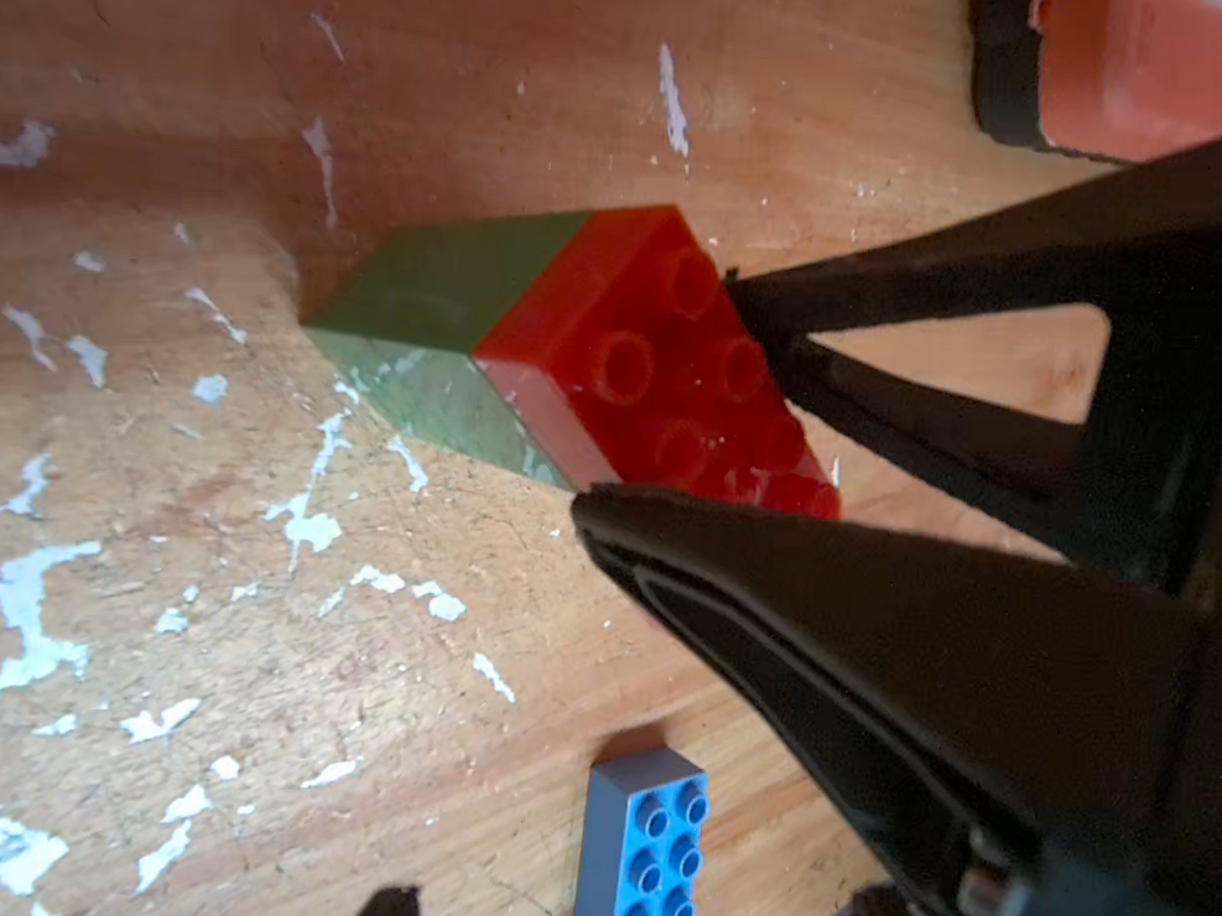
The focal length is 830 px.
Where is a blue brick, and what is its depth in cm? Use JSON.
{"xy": [644, 818], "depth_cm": 23.7}
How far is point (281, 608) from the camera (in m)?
0.185
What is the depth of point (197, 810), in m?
0.180
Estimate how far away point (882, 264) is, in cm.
12.1
